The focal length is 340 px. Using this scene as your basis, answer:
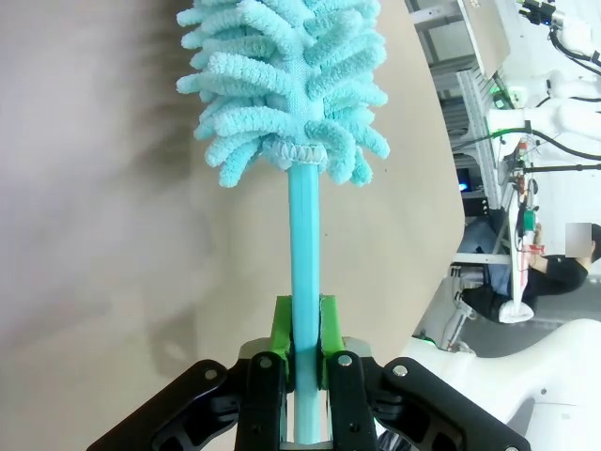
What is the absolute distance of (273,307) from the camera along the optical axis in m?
0.206

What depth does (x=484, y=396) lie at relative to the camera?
0.354 m

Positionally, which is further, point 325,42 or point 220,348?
point 220,348

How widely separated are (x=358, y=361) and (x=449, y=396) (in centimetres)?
3.1

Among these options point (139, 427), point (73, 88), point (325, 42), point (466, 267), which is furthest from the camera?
point (466, 267)

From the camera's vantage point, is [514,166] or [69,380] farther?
[514,166]

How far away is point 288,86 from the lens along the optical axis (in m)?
0.098

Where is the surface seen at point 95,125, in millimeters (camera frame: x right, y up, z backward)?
(-96, 53, -128)

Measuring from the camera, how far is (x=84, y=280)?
0.127m

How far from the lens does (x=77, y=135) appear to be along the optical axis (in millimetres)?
123

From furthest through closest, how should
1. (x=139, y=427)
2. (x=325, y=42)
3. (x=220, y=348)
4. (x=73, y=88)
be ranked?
(x=220, y=348)
(x=73, y=88)
(x=325, y=42)
(x=139, y=427)

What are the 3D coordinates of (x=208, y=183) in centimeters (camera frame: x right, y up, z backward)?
(-5.2, 3.0, -17.3)

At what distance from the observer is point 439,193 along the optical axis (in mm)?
379

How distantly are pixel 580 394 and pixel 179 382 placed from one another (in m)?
0.426

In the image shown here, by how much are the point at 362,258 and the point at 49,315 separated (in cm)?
22.1

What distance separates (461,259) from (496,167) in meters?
0.494

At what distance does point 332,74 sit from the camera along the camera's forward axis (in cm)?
10.1

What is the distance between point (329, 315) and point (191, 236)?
84 mm

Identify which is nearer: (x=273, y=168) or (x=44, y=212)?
(x=44, y=212)

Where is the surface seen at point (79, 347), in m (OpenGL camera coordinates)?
(-0.102, -0.047, -0.124)

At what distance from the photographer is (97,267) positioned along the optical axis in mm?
132

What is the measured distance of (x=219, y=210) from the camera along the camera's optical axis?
0.583 feet

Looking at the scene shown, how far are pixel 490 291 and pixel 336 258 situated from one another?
1.710m
